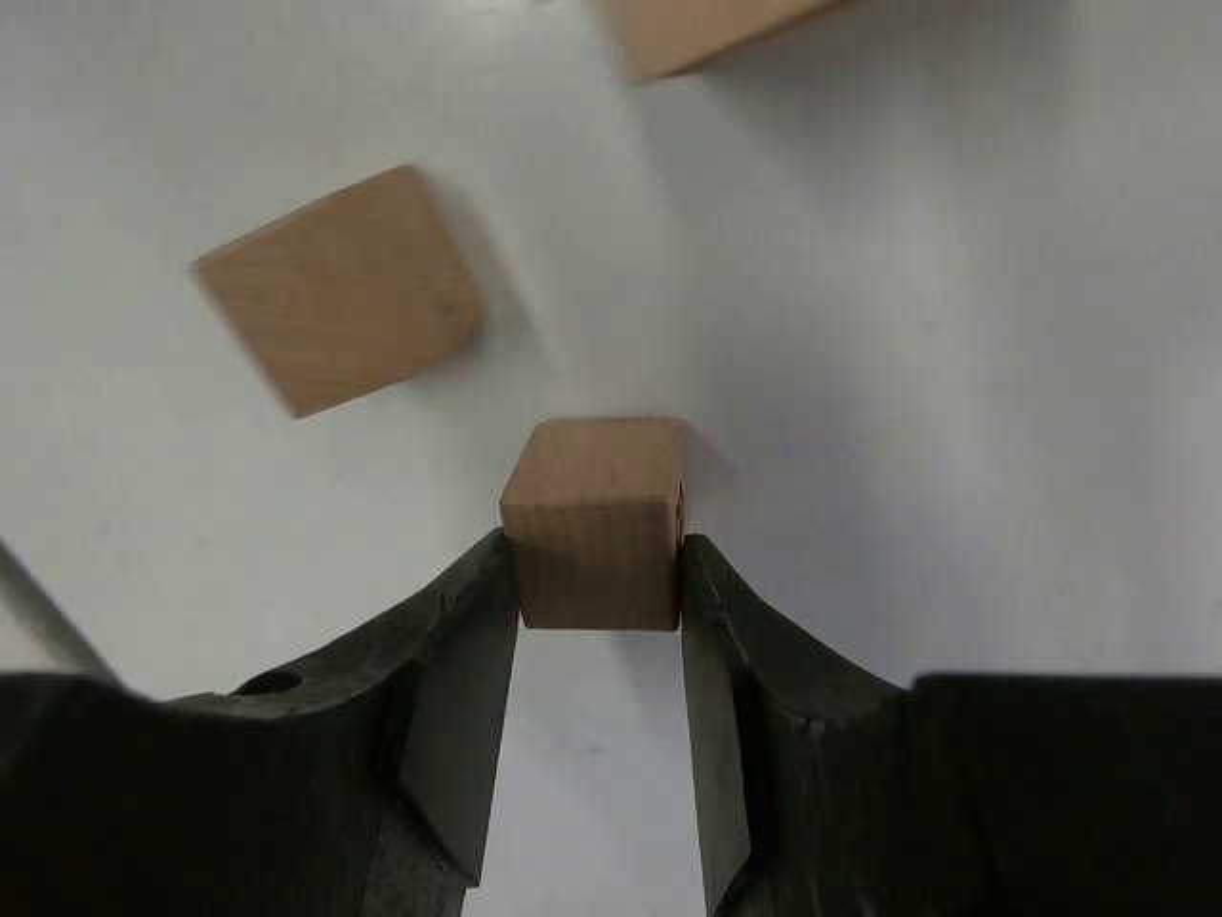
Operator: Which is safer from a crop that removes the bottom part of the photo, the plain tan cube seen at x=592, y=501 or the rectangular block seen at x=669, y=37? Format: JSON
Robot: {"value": "the rectangular block"}
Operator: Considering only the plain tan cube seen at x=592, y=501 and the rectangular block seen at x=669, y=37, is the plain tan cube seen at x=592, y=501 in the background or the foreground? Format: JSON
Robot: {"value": "the background"}
